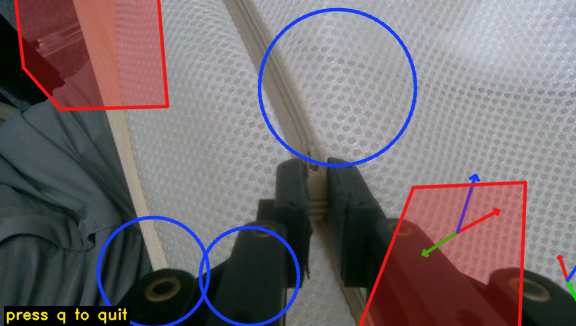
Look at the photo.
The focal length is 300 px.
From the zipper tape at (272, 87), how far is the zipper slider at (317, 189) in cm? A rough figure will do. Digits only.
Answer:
5
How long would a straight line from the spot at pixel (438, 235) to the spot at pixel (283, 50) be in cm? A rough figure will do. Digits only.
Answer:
11
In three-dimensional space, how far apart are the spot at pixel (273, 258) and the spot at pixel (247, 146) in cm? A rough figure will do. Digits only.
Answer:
6
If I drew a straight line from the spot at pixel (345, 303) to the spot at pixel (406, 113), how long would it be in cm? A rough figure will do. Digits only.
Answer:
9
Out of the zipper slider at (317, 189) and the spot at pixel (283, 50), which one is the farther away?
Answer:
spot at pixel (283, 50)
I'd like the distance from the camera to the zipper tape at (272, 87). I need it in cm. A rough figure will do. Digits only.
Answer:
13
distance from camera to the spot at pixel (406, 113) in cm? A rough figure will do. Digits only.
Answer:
15
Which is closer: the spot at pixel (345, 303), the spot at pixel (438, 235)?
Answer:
spot at pixel (345, 303)
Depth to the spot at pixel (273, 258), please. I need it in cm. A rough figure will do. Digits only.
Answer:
6
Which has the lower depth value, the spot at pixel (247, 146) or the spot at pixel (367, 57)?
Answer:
spot at pixel (247, 146)
